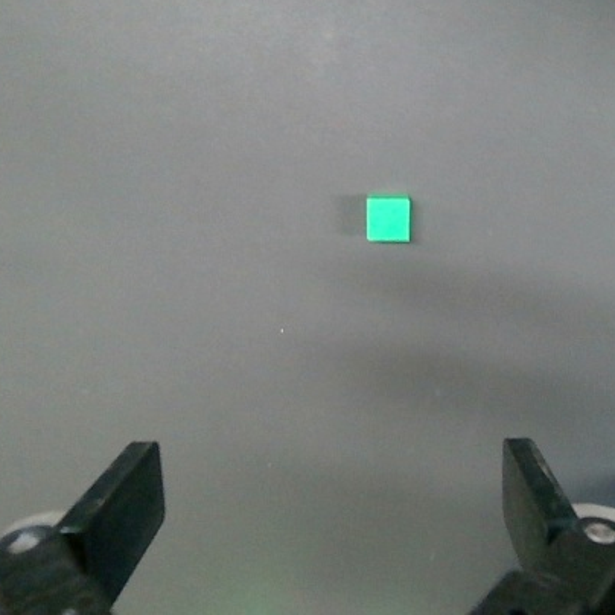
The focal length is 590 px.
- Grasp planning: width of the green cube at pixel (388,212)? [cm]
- approximately 3.8cm
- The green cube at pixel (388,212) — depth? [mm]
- approximately 509mm
